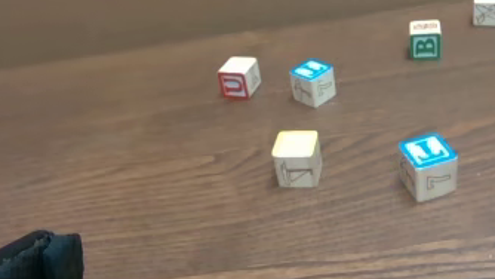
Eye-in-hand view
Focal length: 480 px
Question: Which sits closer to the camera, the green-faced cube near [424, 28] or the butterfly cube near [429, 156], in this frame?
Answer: the butterfly cube

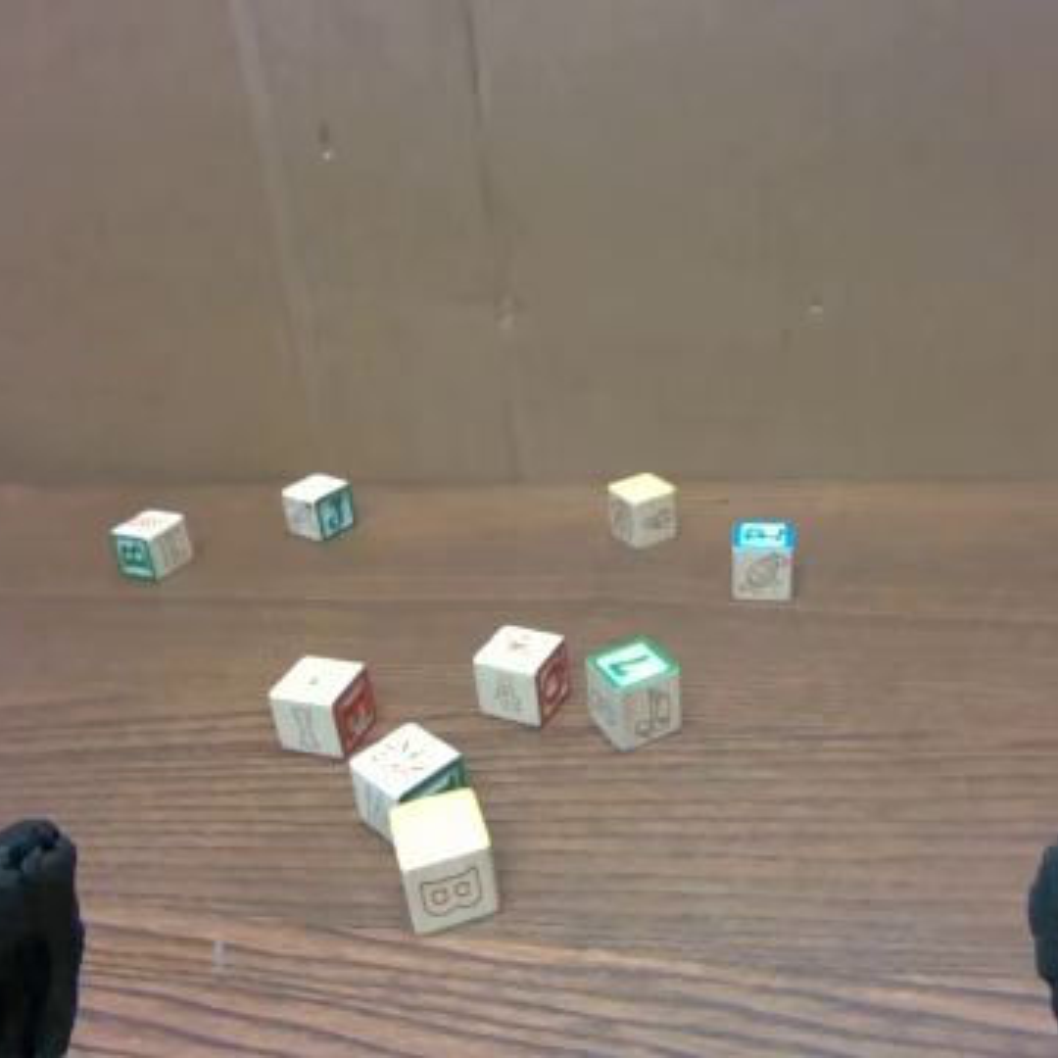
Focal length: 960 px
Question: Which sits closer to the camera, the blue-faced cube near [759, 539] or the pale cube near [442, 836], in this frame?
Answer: the pale cube

